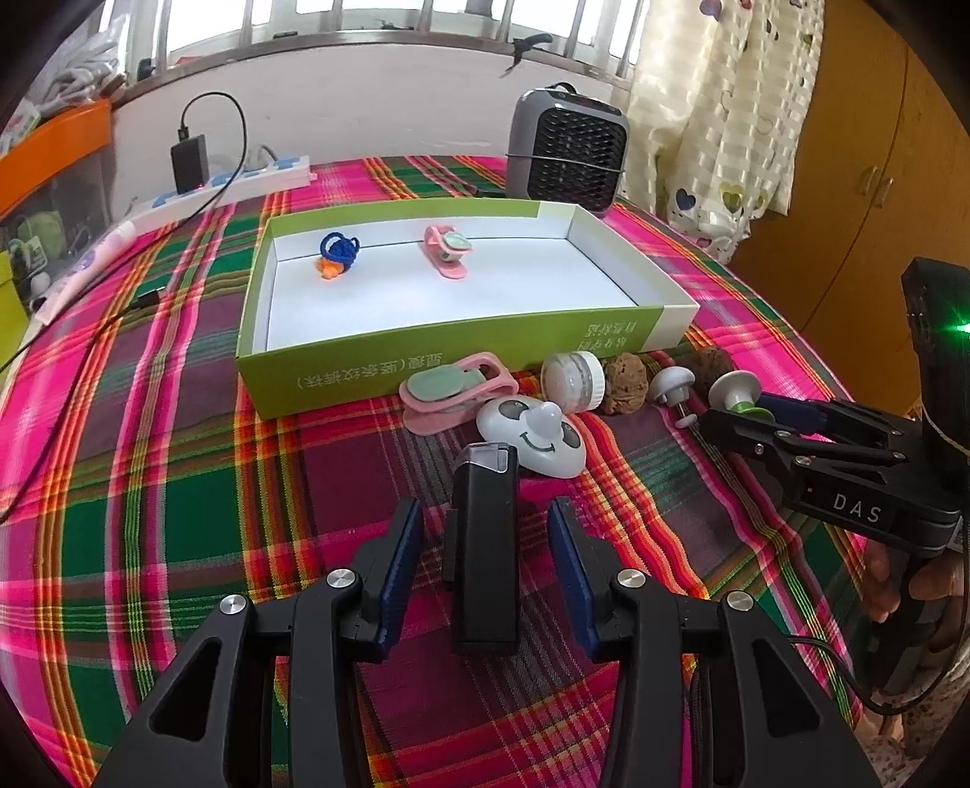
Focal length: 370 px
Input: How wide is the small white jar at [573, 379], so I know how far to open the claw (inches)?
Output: 1.2 inches
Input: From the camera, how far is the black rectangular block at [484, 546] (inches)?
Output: 4.0 inches
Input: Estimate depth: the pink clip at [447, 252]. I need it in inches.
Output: 8.3 inches
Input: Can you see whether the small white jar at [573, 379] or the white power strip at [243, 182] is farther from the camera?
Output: the white power strip
